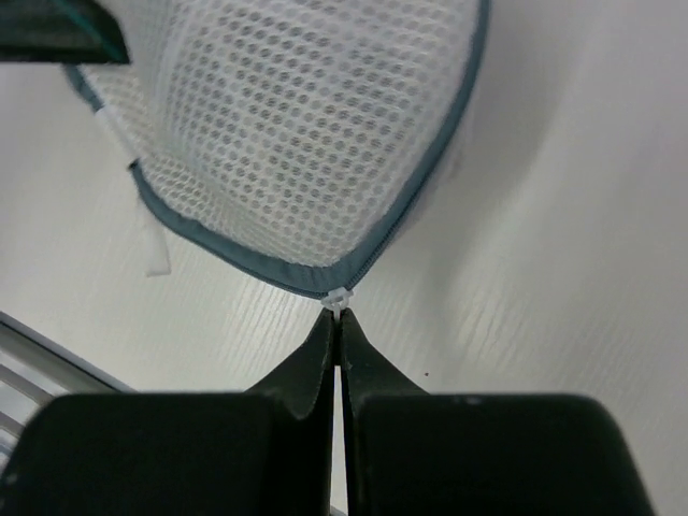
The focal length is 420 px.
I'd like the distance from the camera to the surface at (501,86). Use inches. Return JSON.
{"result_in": 8.1}
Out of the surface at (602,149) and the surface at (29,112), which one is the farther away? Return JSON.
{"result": "surface at (29,112)"}
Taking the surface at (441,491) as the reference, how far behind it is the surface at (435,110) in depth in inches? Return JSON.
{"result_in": 3.7}
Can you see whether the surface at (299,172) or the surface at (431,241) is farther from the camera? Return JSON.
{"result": "surface at (431,241)"}
